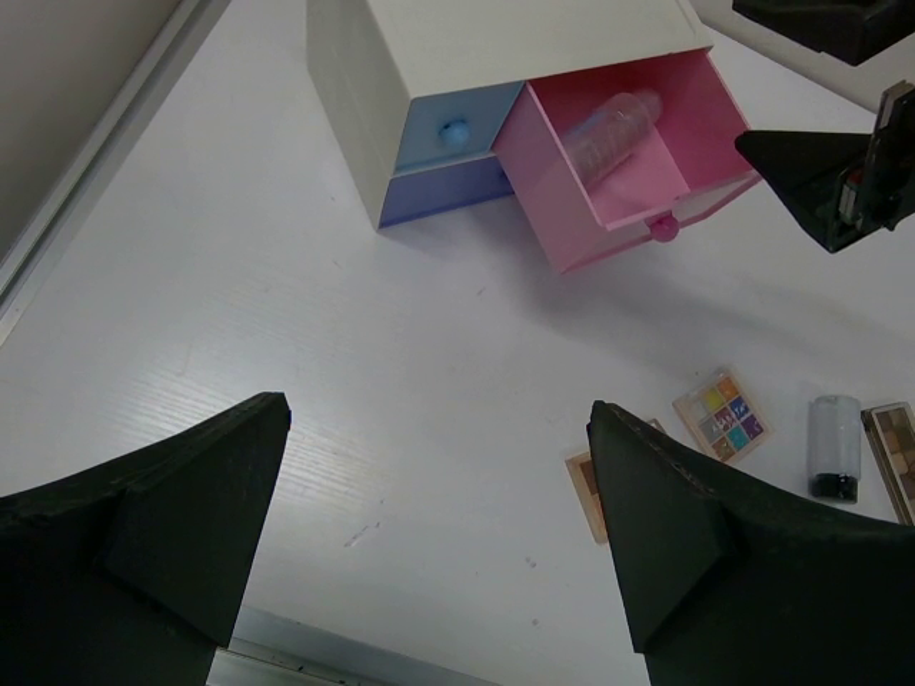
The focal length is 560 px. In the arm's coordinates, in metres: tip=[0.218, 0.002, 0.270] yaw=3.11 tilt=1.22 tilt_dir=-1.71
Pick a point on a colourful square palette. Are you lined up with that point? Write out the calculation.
Colourful square palette: at (721, 416)
Going straight down, the gripper lands at: (349, 487)
Error right in the picture: about 0.312 m
Error up in the picture: about 0.067 m
Picture right, in the arm's axes = (cos(yaw), sin(yaw)) = (cos(3.11), sin(3.11)) = (-1.000, 0.032)
Picture up, in the arm's axes = (-sin(yaw), cos(yaw)) = (-0.032, -1.000)
Move = error right * picture right + error up * picture up = 0.312 * (-1.000, 0.032) + 0.067 * (-0.032, -1.000) = (-0.314, -0.057) m
Goal = tip + move = (0.218, 0.002) + (-0.314, -0.057) = (-0.096, -0.055) m
Distance to move = sqrt((-0.314)^2 + (-0.057)^2) = 0.319 m
Lined up (within 0.02 m)? 0.319 >= 0.02, so no
